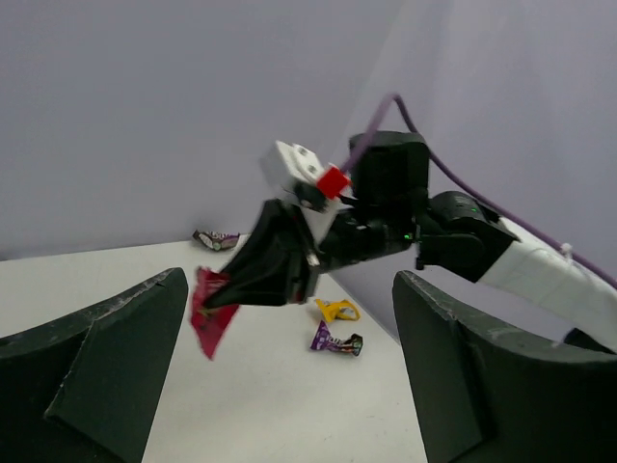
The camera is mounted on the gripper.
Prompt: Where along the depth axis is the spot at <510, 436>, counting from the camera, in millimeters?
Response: About 68 mm

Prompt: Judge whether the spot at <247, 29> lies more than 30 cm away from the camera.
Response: Yes

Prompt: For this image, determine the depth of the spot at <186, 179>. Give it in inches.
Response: About 32.2 in

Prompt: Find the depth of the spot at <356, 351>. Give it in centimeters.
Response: About 80.3 cm

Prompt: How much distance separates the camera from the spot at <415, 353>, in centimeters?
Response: About 11.9 cm

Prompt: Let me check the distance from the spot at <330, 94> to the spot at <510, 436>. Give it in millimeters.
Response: About 940 mm

